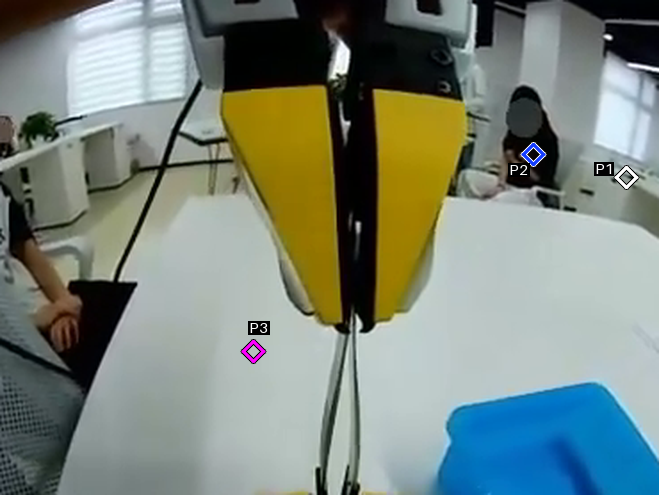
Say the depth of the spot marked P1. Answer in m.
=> 2.336
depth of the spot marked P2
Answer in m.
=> 2.018
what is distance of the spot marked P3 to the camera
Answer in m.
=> 0.284
